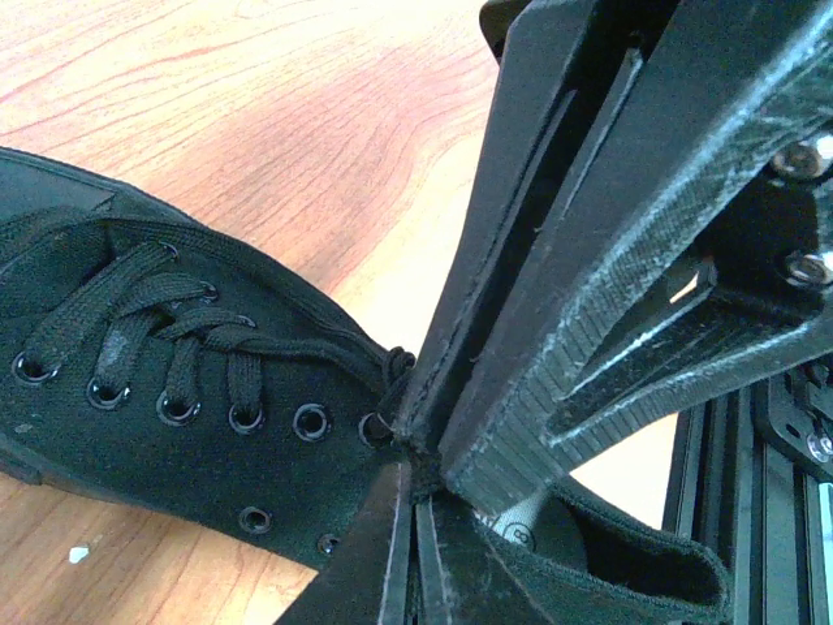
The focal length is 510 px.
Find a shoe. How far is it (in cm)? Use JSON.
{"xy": [186, 380], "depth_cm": 12.4}
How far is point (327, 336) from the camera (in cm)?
15.0
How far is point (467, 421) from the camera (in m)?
0.07
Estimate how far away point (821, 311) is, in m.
0.08
